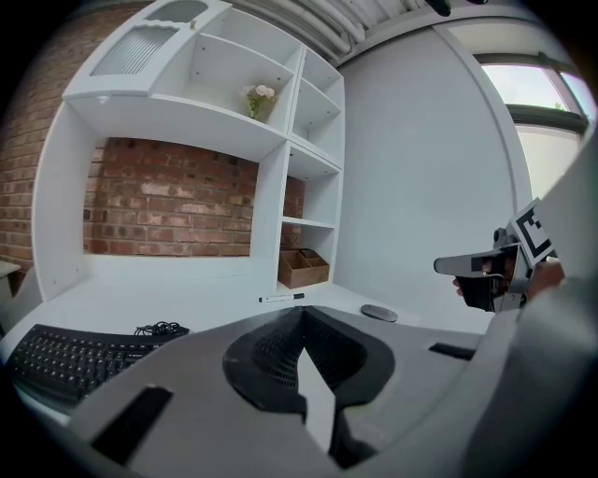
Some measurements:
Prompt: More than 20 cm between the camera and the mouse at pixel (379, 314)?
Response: Yes.

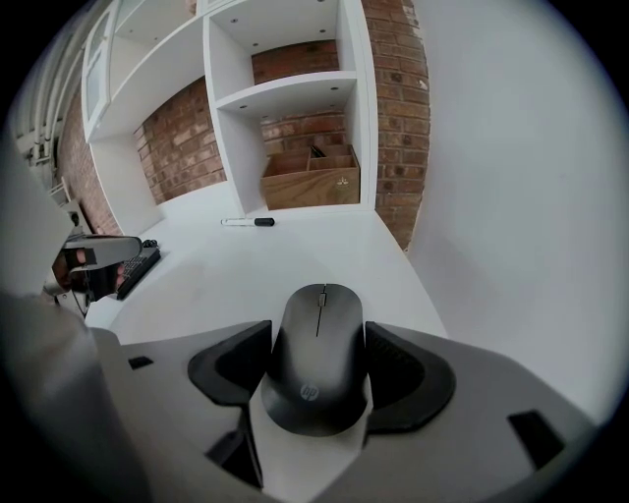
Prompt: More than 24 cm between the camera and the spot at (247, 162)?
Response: Yes.

